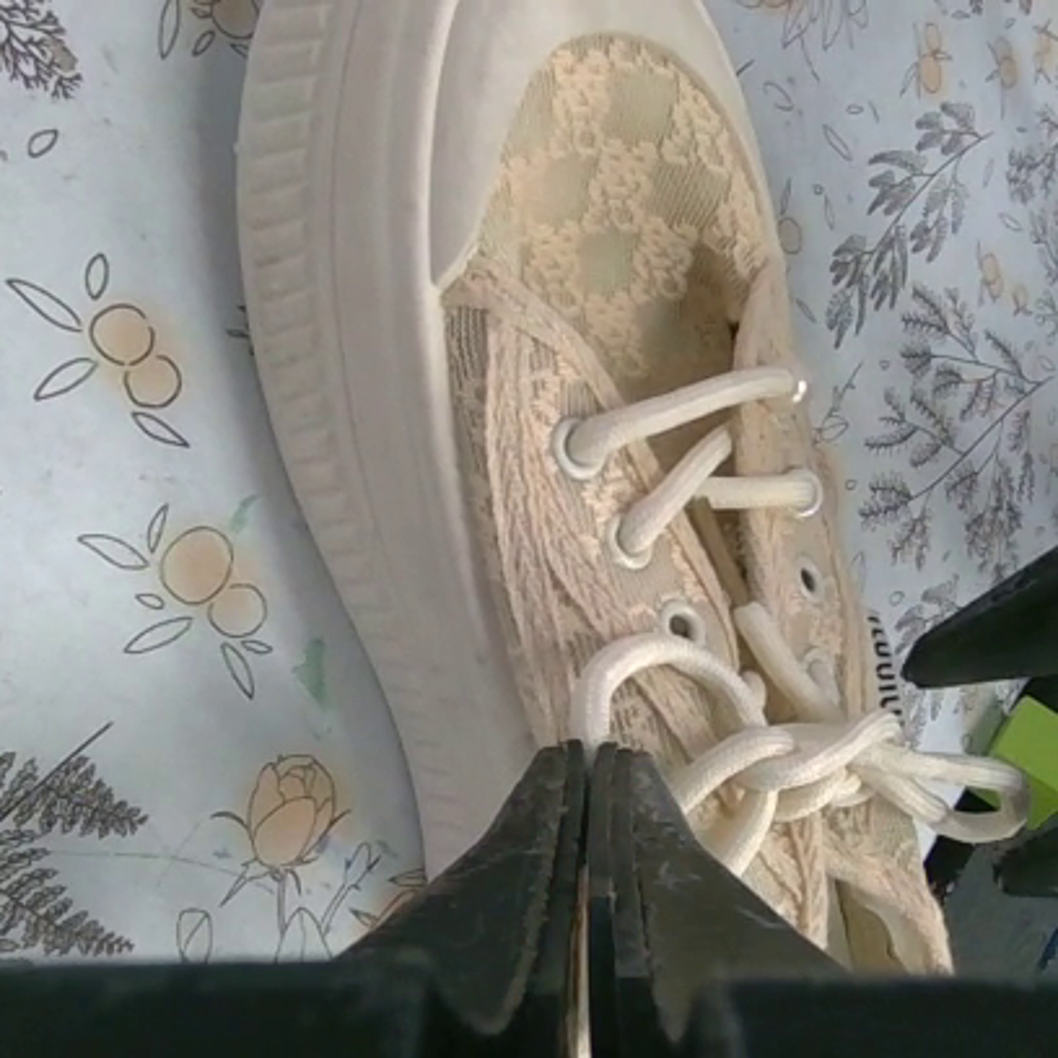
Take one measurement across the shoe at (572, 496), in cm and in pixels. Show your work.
True size ≈ 8.4 cm
Endpoints: (336, 581), (802, 414)
Size in pixels = √((802 − 336)² + (581 − 414)²) = 495 px
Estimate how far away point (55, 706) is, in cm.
16.4
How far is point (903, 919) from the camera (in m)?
0.194
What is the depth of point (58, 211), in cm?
16.3
